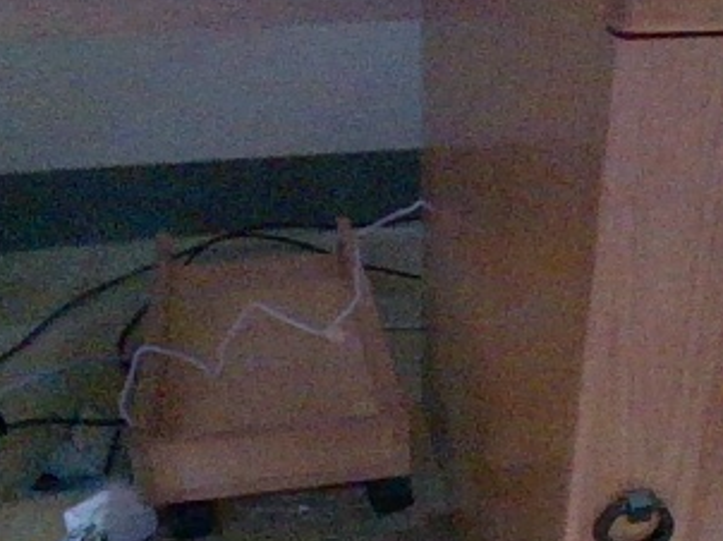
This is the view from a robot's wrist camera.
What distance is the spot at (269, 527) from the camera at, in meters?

0.969 meters.

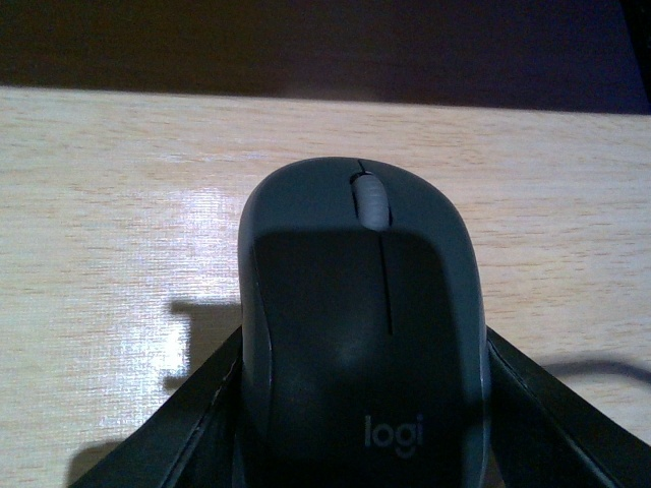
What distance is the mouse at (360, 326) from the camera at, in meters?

0.079 meters.

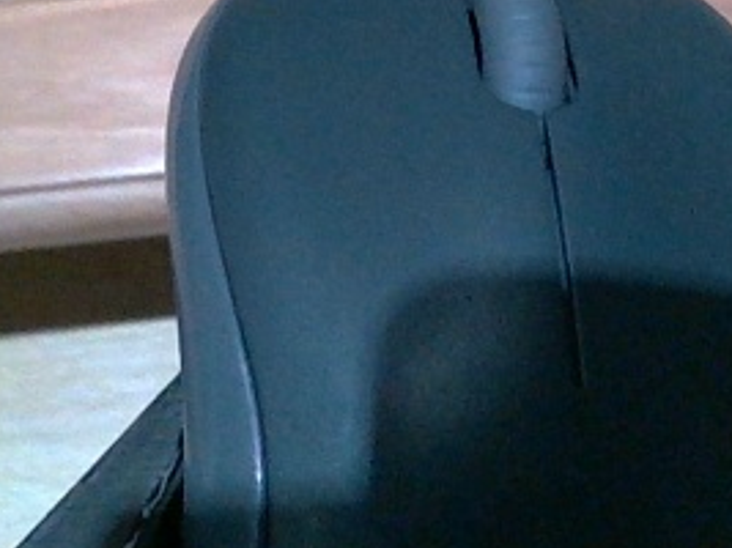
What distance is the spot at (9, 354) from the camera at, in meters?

0.271 meters.

